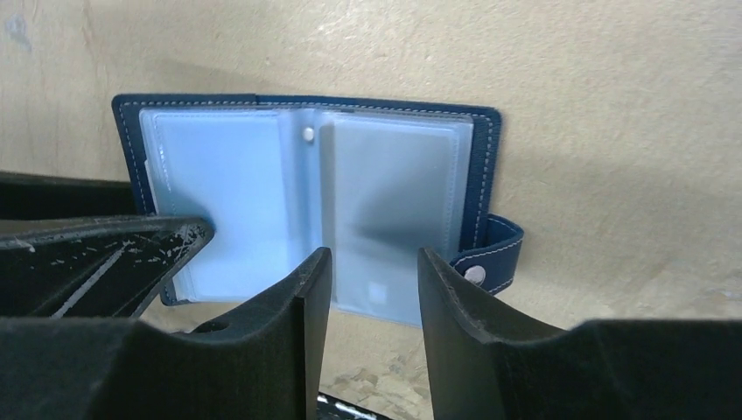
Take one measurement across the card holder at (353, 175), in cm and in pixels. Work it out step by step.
Real span ≈ 15.9 cm
Edge pixels: (137, 196), (503, 219)
Span in the image = √((503 − 137)² + (219 − 196)²) = 367 px
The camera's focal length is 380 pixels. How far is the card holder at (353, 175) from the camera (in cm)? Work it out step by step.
Distance = focal length × real span ÷ span in the image = 380 × 15.9 ÷ 367 = 16.5 cm
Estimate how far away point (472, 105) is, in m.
0.143
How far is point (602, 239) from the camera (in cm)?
14.7
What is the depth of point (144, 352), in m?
0.035
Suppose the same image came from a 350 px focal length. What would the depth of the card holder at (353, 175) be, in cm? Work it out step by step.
Distance = focal length × real span ÷ span in the image = 350 × 15.9 ÷ 367 = 15.2 cm
